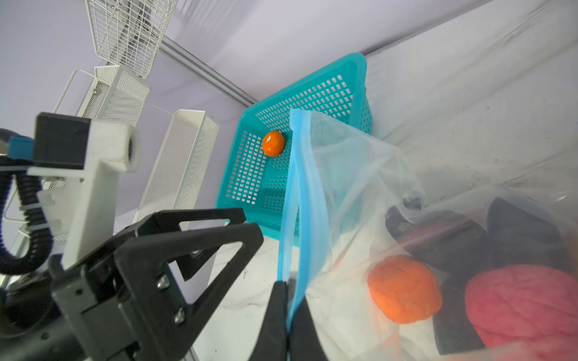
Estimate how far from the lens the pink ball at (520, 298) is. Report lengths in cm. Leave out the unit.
15.5
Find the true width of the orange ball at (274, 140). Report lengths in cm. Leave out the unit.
5.8
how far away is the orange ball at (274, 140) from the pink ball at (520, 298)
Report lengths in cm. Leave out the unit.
43.9
